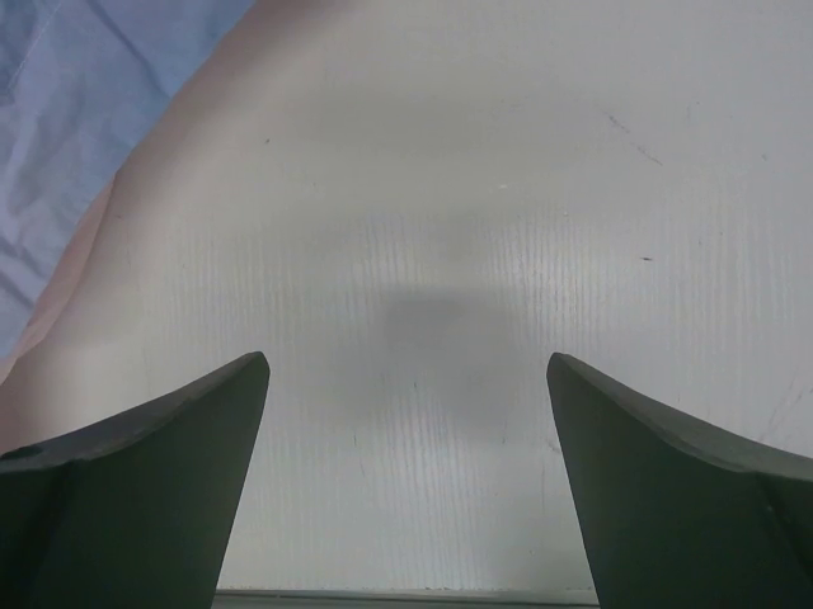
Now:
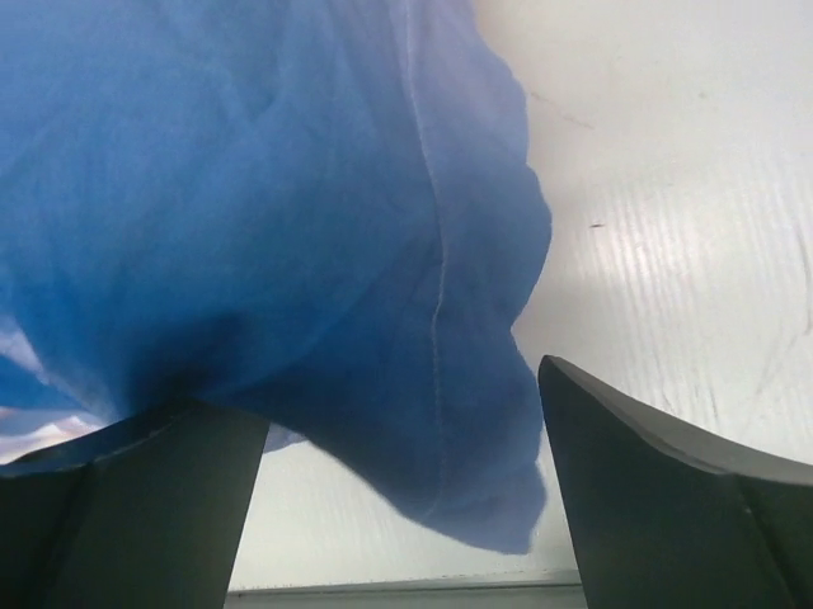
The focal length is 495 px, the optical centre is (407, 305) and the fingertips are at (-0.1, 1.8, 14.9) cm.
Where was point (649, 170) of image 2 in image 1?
[704, 216]
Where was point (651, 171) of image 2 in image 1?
[705, 218]
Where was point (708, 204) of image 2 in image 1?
[749, 257]
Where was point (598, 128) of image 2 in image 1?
[666, 166]
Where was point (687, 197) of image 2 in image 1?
[733, 247]
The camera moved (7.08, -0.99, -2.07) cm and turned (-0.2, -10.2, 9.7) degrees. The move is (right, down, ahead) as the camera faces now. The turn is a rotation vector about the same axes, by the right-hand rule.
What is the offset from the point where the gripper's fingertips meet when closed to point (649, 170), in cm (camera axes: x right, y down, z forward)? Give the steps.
Same point in image 1: (704, 216)
Lens distortion: small
Without the rotation = (704, 216) rotated by (0.2, 10.2, -9.7) degrees = (816, 139)
Disparity in x = 816 - 649 = 167 px
Pixels from centre = 816 - 407 = 409 px
Depth = (focal length × move right - pixels from centre × move ahead) / disparity = (495 × 7.08 - 409 × (-2.07)) / 167 = (3504.6 - (-846.63)) / 167 = 4351.23 / 167 = 26.1 cm
Right of the camera = (x - centre x) × depth / focal length = (649 - 407) × 26.1 / 495 = 12.8 cm
Down from the camera = (y - centre y) × depth / focal length = (170 - 305) × 26.1 / 495 = -7.1 cm
From the fingertips = (right, down, depth) - fingertips = (12.8, -7.1, 26.1) - (-0.1, 1.8, 14.9) = (12.9, -8.9, 11.2) cm
Between the fingers? no
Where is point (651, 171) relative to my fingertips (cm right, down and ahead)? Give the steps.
Same point in image 1: (705, 218)
Lens distortion: small
Without the rotation = (705, 218) rotated by (0.2, 10.2, -9.7) degrees = (818, 141)
Disparity in x = 818 - 651 = 167 px
Pixels from centre = 818 - 407 = 411 px
Depth = (focal length × move right - pixels from centre × move ahead) / disparity = (495 × 7.08 - 411 × (-2.07)) / 167 = (3504.6 - (-850.77)) / 167 = 4355.37 / 167 = 26.1 cm
Right of the camera = (x - centre x) × depth / focal length = (651 - 407) × 26.1 / 495 = 12.9 cm
Down from the camera = (y - centre y) × depth / focal length = (171 - 305) × 26.1 / 495 = -7.1 cm
From the fingertips = (right, down, depth) - fingertips = (12.9, -7.1, 26.1) - (-0.1, 1.8, 14.9) = (13.0, -8.9, 11.2) cm
Between the fingers? no
